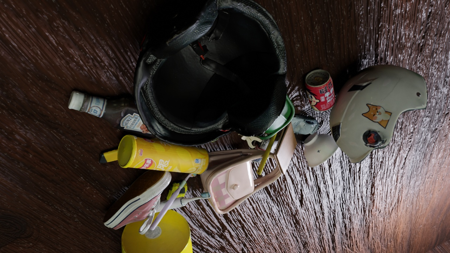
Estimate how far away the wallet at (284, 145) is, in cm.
86.1
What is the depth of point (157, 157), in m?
0.720
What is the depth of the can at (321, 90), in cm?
82.0
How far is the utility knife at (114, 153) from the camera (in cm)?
76.0
